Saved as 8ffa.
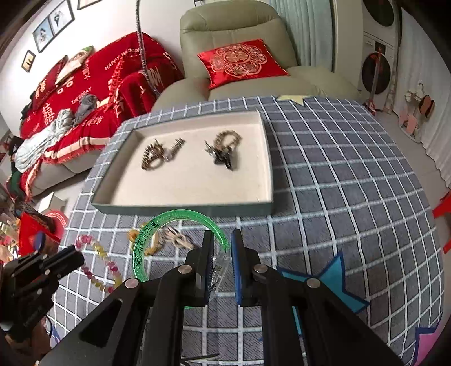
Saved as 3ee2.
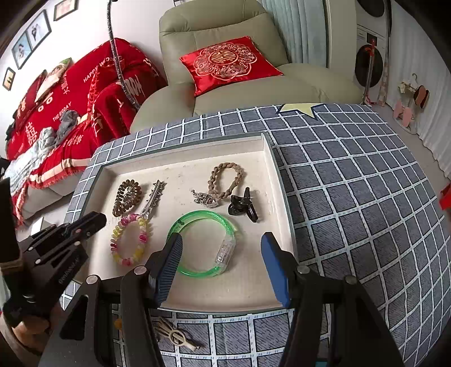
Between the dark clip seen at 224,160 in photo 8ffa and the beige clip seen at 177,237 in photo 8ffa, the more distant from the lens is the dark clip.
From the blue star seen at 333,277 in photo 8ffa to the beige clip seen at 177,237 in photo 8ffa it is 20 centimetres.
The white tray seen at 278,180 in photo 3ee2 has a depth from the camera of 18 centimetres.
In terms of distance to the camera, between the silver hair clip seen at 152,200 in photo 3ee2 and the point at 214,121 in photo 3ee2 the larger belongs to the point at 214,121 in photo 3ee2.
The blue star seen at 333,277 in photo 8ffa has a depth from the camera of 15 centimetres.
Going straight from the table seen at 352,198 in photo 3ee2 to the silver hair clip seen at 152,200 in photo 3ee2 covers 27 centimetres.
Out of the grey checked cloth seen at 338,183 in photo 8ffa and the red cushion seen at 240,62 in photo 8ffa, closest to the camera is the grey checked cloth.
